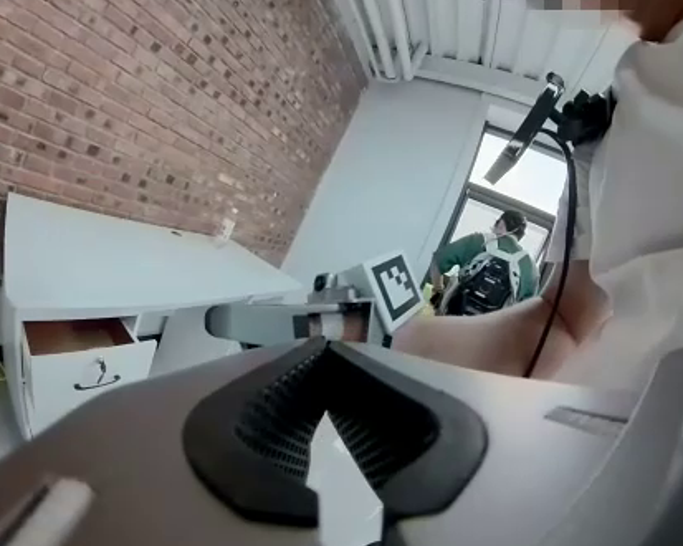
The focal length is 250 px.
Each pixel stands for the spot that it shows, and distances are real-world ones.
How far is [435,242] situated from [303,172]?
1.24m

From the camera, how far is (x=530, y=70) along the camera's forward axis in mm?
1411

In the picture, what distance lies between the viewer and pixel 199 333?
3.912 feet

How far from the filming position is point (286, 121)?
144.7 cm

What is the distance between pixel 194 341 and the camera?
47.48 inches

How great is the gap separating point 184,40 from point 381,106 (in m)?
1.87

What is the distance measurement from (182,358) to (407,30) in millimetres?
3032

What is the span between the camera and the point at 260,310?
0.18 m

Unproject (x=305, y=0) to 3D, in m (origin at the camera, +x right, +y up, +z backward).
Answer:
(-0.203, 1.637, -0.955)

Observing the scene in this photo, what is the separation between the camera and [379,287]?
0.708 feet

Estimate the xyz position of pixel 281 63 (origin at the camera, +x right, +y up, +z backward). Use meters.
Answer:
(-0.351, 1.237, -1.134)

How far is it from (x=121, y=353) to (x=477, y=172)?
2.71 m

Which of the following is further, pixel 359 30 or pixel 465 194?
pixel 465 194

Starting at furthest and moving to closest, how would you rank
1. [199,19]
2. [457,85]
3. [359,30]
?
[457,85], [359,30], [199,19]

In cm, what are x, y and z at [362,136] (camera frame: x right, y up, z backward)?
(21.7, 126.8, -210.4)

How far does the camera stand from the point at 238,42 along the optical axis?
0.84 meters

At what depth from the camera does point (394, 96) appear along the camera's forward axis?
6.551 feet

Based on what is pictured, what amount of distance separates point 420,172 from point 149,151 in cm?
195.3

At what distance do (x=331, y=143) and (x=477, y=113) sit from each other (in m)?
1.37

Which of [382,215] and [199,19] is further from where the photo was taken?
[382,215]

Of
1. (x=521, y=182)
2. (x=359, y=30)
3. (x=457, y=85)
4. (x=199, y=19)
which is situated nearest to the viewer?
(x=199, y=19)

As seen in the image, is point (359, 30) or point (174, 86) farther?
point (359, 30)

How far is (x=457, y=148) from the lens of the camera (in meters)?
1.88
